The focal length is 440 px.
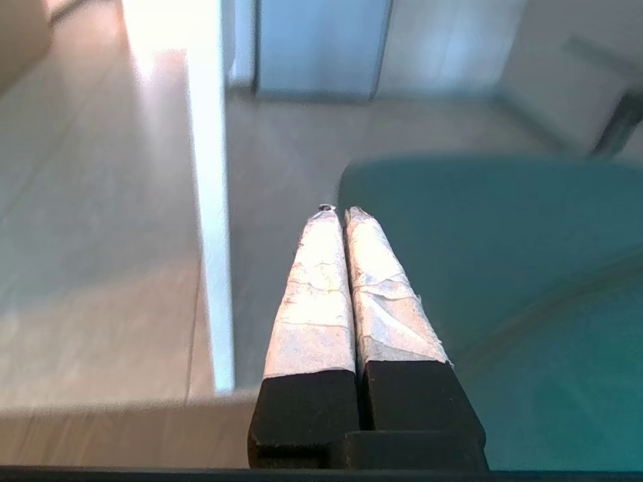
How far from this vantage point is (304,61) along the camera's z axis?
7.184ft

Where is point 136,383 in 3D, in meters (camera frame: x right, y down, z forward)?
(-0.395, 0.303, 0.901)

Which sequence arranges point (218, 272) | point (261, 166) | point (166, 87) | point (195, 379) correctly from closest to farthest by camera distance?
point (218, 272)
point (195, 379)
point (261, 166)
point (166, 87)

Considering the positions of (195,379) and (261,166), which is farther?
(261,166)

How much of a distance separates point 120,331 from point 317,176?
0.943m

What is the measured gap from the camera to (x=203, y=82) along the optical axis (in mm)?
497

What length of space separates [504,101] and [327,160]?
1.291m

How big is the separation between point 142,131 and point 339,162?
2.763ft

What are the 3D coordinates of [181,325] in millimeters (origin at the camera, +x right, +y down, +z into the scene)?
(-339, 205, 1034)

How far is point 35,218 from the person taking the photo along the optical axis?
1.283m

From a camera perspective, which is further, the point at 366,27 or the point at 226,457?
the point at 366,27

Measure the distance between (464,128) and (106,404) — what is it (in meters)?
2.001

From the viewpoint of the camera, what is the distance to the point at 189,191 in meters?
1.490

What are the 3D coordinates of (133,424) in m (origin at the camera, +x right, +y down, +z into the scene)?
(-0.372, 0.364, 0.834)

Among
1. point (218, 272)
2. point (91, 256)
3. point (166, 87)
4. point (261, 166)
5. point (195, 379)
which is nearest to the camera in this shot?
point (218, 272)

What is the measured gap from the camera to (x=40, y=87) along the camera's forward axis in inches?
81.41

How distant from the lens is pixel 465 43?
2.365m

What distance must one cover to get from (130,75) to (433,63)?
164.7cm

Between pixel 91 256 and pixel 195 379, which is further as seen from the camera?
pixel 91 256

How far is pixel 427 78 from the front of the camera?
2464mm

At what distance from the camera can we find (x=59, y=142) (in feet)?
5.482

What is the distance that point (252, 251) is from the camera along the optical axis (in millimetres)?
1292

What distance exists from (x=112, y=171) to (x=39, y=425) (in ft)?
3.225
